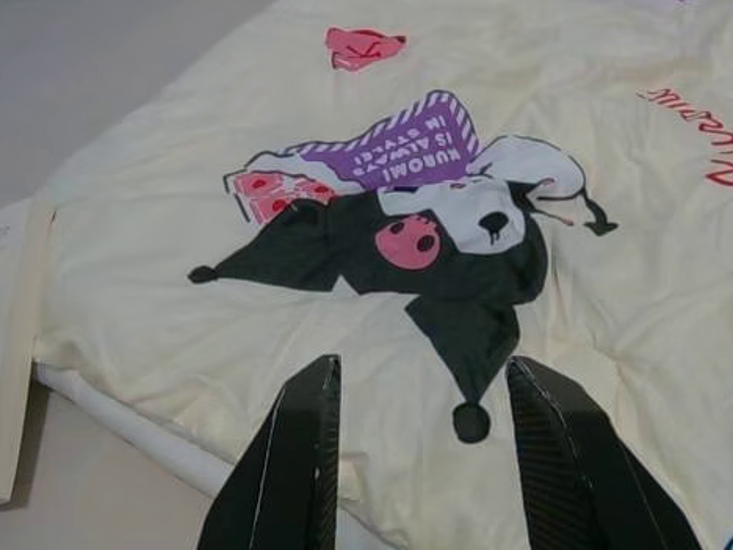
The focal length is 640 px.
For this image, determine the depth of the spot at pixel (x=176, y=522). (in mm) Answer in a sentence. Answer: In camera coordinates, the spot at pixel (x=176, y=522) has a depth of 352 millimeters.
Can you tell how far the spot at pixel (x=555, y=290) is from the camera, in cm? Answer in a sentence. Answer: The spot at pixel (x=555, y=290) appears at a camera distance of 37.5 centimeters.
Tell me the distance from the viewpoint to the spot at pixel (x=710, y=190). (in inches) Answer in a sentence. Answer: In this image, the depth of the spot at pixel (x=710, y=190) is roughly 16.3 inches.
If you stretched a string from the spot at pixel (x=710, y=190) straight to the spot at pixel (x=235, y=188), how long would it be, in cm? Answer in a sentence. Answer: The real-world distance between the spot at pixel (x=710, y=190) and the spot at pixel (x=235, y=188) is approximately 30.9 centimeters.
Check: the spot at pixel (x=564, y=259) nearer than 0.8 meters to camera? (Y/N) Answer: Y
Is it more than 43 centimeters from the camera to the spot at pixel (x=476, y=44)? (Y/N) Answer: Y
